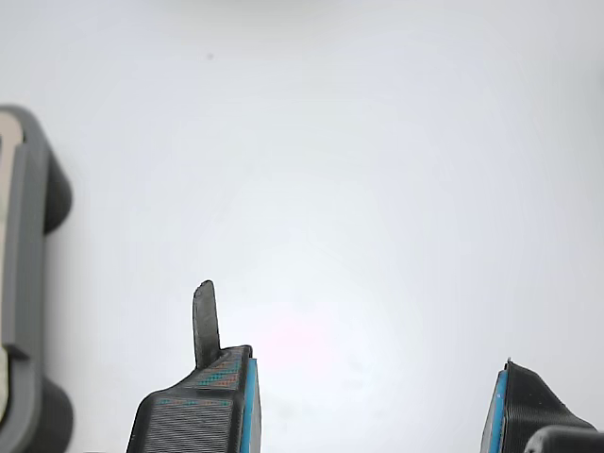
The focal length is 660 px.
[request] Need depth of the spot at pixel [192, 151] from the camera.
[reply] about 33.9cm
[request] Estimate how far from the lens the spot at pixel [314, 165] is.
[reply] about 33.8cm
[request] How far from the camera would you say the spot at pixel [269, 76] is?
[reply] about 36.4cm
